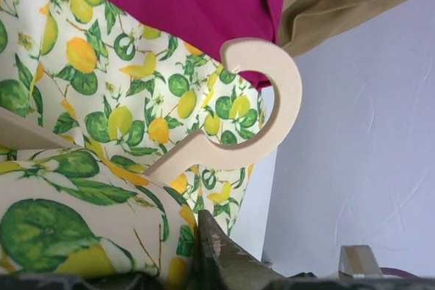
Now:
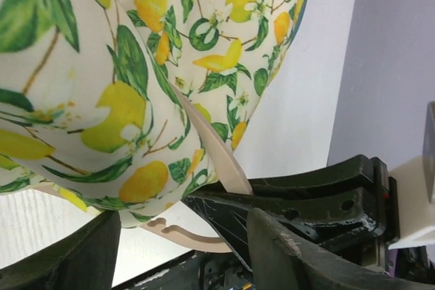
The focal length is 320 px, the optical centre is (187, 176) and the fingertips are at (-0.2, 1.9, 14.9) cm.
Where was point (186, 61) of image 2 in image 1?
[204, 196]
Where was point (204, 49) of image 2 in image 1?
[209, 189]
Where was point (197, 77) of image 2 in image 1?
[210, 207]
